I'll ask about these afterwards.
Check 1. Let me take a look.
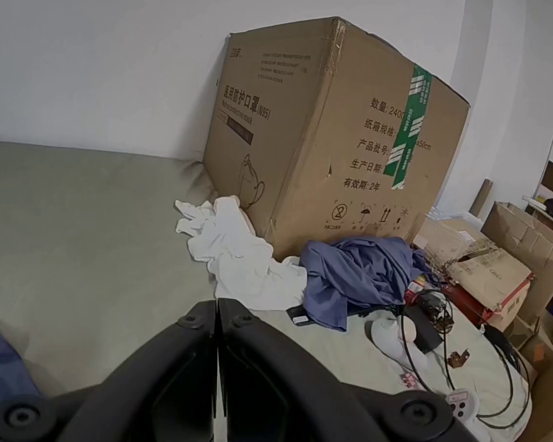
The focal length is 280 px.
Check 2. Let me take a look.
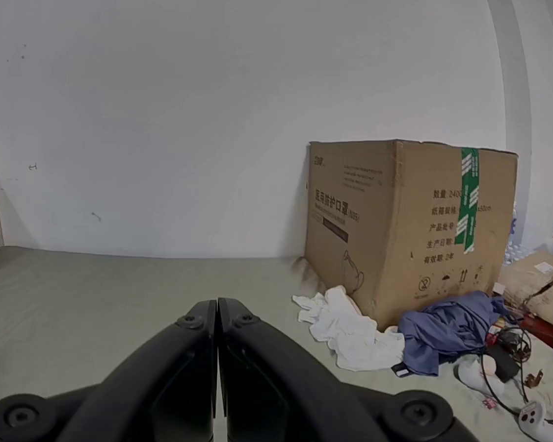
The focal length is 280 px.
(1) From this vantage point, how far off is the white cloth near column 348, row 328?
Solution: Approximately 66.2 centimetres.
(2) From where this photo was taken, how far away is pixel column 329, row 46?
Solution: Approximately 105.8 centimetres.
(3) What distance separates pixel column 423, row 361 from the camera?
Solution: Approximately 55.4 centimetres.
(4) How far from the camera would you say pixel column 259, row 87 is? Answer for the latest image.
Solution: Approximately 104.6 centimetres.
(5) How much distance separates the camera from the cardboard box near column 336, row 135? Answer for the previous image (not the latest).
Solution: Approximately 48.4 centimetres.
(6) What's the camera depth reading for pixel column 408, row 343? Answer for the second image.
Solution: Approximately 58.0 centimetres.
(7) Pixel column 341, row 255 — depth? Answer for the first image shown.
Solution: Approximately 55.0 centimetres.
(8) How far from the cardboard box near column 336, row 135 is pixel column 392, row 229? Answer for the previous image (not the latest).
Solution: Approximately 36.2 centimetres.
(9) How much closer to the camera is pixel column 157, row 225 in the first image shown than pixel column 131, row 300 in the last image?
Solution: 18.2 centimetres.
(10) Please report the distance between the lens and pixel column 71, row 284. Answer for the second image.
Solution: Approximately 76.4 centimetres.
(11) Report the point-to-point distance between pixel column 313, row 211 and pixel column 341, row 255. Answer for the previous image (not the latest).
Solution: Approximately 10.3 centimetres.
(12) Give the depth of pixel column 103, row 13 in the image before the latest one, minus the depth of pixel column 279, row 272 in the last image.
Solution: -47.5 centimetres.
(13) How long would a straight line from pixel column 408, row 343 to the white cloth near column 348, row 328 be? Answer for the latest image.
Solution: Approximately 15.5 centimetres.
